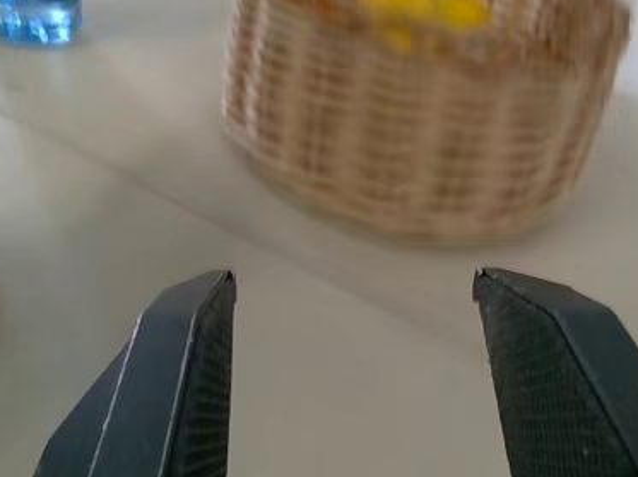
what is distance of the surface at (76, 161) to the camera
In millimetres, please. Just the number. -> 336
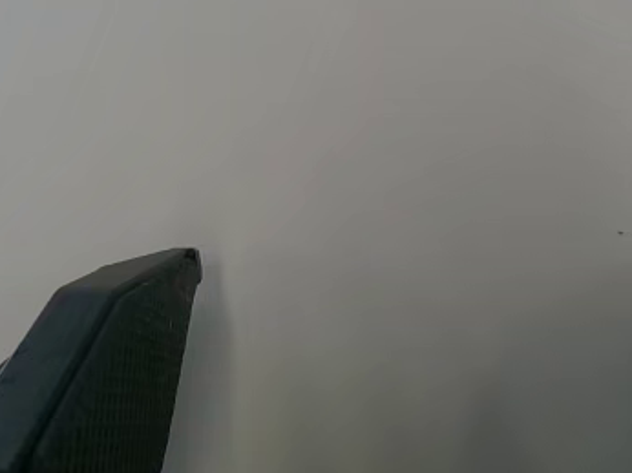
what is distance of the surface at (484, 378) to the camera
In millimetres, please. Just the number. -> 97
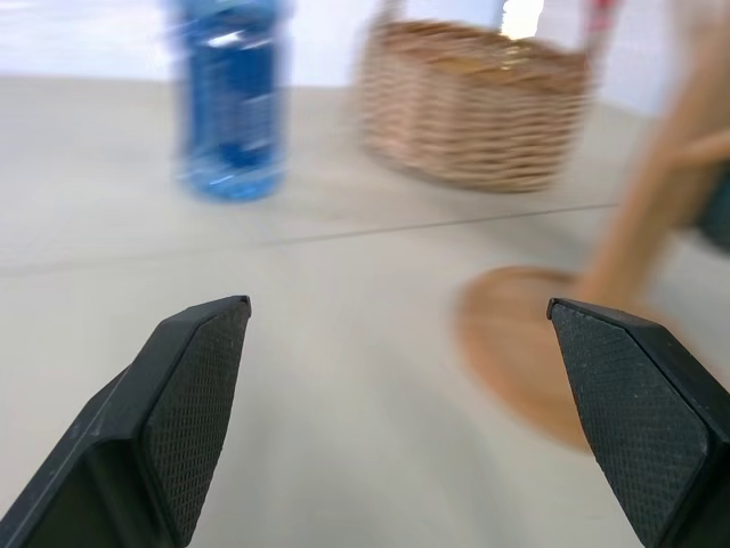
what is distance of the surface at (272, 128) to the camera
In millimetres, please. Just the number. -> 292
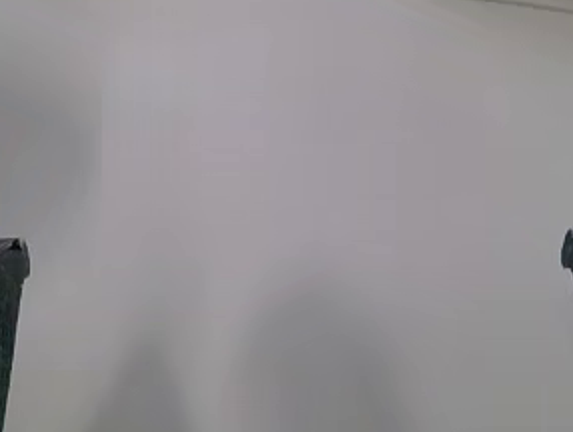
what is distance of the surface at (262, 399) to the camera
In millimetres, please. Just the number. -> 125
